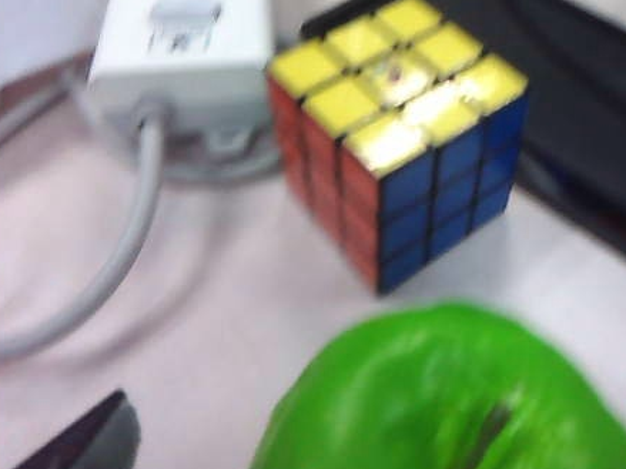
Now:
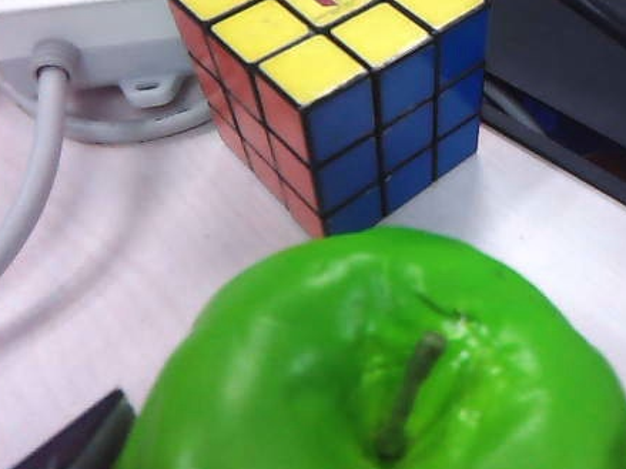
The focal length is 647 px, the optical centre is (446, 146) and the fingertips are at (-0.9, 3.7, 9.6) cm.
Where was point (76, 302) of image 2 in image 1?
[160, 330]
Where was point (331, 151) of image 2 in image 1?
[394, 213]
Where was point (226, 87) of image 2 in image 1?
[305, 152]
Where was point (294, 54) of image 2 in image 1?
[371, 131]
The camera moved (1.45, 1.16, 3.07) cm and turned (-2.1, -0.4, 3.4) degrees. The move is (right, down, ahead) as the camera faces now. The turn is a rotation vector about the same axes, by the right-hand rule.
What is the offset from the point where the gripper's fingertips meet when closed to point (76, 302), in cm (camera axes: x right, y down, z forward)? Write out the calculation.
Match in image 1: (160, 330)
Lens distortion: small
Without the rotation = (160, 330) rotated by (2.1, 0.4, -3.4) degrees = (179, 320)
Parallax in x = 179 - 76 = 103 px
Pixels from centre = 179 - 446 = -267 px
Depth = (focal length · move right - pixels from centre · move ahead) / parallax = (647 · 1.45 - (-267) · 3.07) / 103 = (938.15 - (-819.69)) / 103 = 1757.84 / 103 = 17.1 cm
Right of the camera = (x - centre x) · depth / focal length = (76 - 446) · 17.1 / 647 = -9.8 cm
Down from the camera = (y - centre y) · depth / focal length = (302 - 146) · 17.1 / 647 = 4.1 cm
Offset = (right, down, depth) - fingertips = (-9.8, 4.1, 17.1) - (-0.9, 3.7, 9.6) = (-8.9, 0.4, 7.5) cm
Between the fingers? no
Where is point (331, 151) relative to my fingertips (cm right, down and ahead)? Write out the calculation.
Match in image 1: (394, 213)
Lens distortion: small
Without the rotation = (394, 213) rotated by (2.1, 0.4, -3.4) degrees = (402, 192)
Parallax in x = 402 - 331 = 71 px
Pixels from centre = 402 - 446 = -44 px
Depth = (focal length · move right - pixels from centre · move ahead) / parallax = (647 · 1.45 - (-44) · 3.07) / 71 = (938.15 - (-135.08)) / 71 = 1073.23 / 71 = 15.1 cm
Right of the camera = (x - centre x) · depth / focal length = (331 - 446) · 15.1 / 647 = -2.7 cm
Down from the camera = (y - centre y) · depth / focal length = (151 - 146) · 15.1 / 647 = 0.1 cm
Offset = (right, down, depth) - fingertips = (-2.7, 0.1, 15.1) - (-0.9, 3.7, 9.6) = (-1.8, -3.6, 5.5) cm
Between the fingers? no
